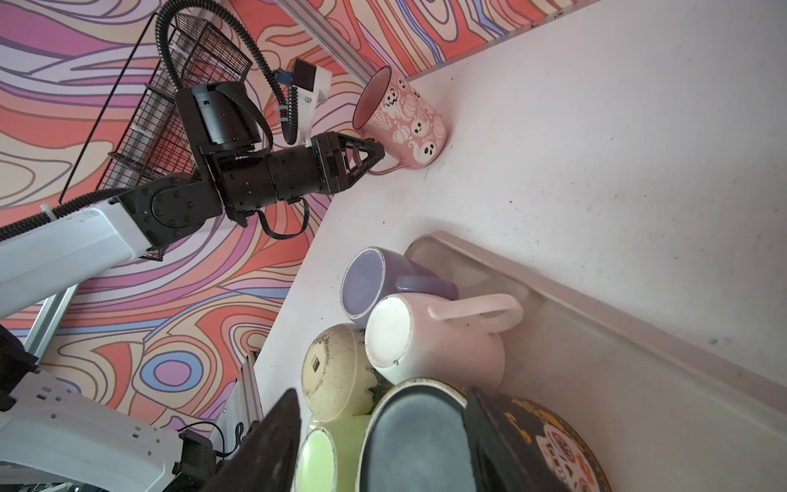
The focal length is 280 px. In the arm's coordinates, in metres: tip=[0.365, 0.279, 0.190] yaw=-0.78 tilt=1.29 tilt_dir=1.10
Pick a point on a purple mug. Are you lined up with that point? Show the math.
Purple mug: pixel (381, 274)
Where the gripper would land if lowered straight down: (560, 440)
Gap right in the image ≈ -0.081 m
Gap up in the image ≈ 0.127 m
Image right, in the arm's axes = (cos(yaw), sin(yaw)) = (cos(-0.78), sin(-0.78)) = (0.711, -0.703)
Image up, in the arm's axes = (-sin(yaw), cos(yaw)) = (0.703, 0.711)
Move = gap right · image right + gap up · image up = -0.081 · (0.711, -0.703) + 0.127 · (0.703, 0.711) = (0.032, 0.147) m
Target = tip + move = (0.365, 0.279) + (0.032, 0.147) = (0.397, 0.426) m
Distance to move = √(0.032² + 0.147²) = 0.150 m
Lined up (within 0.02 m)? 0.150 ≥ 0.02, so no
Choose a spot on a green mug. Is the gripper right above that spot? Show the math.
Green mug: pixel (326, 468)
Where the gripper would land if lowered straight down: (560, 440)
Gap right in the image ≈ -0.132 m
Gap up in the image ≈ -0.011 m
Image right, in the arm's axes = (cos(yaw), sin(yaw)) = (cos(-0.78), sin(-0.78)) = (0.711, -0.703)
Image up, in the arm's axes = (-sin(yaw), cos(yaw)) = (0.703, 0.711)
Move = gap right · image right + gap up · image up = -0.132 · (0.711, -0.703) + (-0.011) · (0.703, 0.711) = (-0.102, 0.085) m
Target = tip + move = (0.365, 0.279) + (-0.102, 0.085) = (0.263, 0.364) m
Distance to move = √((-0.102)² + 0.085²) = 0.133 m
Lined up (within 0.02 m)? 0.133 ≥ 0.02, so no
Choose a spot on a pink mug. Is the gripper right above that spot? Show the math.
Pink mug: pixel (394, 118)
Where the gripper would land if lowered straight down: (560, 440)
Gap right in the image ≈ -0.035 m
Gap up in the image ≈ 0.323 m
Image right, in the arm's axes = (cos(yaw), sin(yaw)) = (cos(-0.78), sin(-0.78)) = (0.711, -0.703)
Image up, in the arm's axes = (-sin(yaw), cos(yaw)) = (0.703, 0.711)
Move = gap right · image right + gap up · image up = -0.035 · (0.711, -0.703) + 0.323 · (0.703, 0.711) = (0.202, 0.254) m
Target = tip + move = (0.365, 0.279) + (0.202, 0.254) = (0.567, 0.533) m
Distance to move = √(0.202² + 0.254²) = 0.325 m
Lined up (within 0.02 m)? 0.325 ≥ 0.02, so no
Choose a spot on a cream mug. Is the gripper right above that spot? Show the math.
Cream mug: pixel (430, 335)
Where the gripper would land if lowered straight down: (560, 440)
Gap right in the image ≈ -0.032 m
Gap up in the image ≈ 0.055 m
Image right, in the arm's axes = (cos(yaw), sin(yaw)) = (cos(-0.78), sin(-0.78)) = (0.711, -0.703)
Image up, in the arm's axes = (-sin(yaw), cos(yaw)) = (0.703, 0.711)
Move = gap right · image right + gap up · image up = -0.032 · (0.711, -0.703) + 0.055 · (0.703, 0.711) = (0.016, 0.062) m
Target = tip + move = (0.365, 0.279) + (0.016, 0.062) = (0.381, 0.341) m
Distance to move = √(0.016² + 0.062²) = 0.064 m
Lined up (within 0.02 m)? 0.064 ≥ 0.02, so no
